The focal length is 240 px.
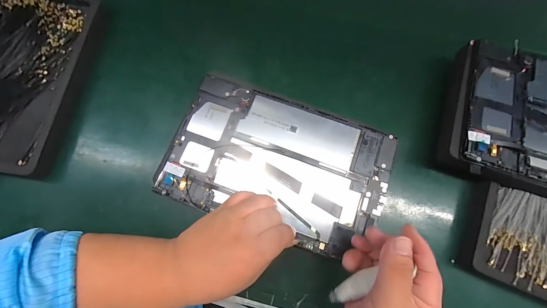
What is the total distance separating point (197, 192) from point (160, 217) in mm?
66

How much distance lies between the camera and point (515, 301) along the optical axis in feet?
0.838

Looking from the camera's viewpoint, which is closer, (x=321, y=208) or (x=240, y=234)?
(x=240, y=234)

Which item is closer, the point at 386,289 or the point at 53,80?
the point at 386,289

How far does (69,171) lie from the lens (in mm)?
282

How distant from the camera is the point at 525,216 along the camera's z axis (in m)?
0.257

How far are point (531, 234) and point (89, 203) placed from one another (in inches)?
19.32

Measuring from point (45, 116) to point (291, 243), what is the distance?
0.326 m

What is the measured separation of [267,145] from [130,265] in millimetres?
164

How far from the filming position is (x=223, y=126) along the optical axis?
275 millimetres

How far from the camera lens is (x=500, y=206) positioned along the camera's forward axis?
0.861 ft

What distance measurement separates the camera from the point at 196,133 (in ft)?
0.893

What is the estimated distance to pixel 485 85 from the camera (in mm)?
264

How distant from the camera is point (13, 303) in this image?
0.502ft

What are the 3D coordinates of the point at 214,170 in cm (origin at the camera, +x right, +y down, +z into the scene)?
(-6.6, 1.8, 26.4)

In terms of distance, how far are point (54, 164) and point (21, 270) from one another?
0.529 ft

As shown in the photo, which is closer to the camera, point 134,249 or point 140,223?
point 134,249

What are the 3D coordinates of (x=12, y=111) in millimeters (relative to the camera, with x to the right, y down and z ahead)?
(-316, -51, 285)

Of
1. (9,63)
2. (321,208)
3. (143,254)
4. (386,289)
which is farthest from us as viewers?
(9,63)

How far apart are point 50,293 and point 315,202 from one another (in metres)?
0.224

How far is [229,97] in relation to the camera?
282 millimetres

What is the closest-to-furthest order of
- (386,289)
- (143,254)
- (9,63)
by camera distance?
(386,289) < (143,254) < (9,63)

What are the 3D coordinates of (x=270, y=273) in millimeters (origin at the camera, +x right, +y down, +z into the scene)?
(-4, 134, 265)
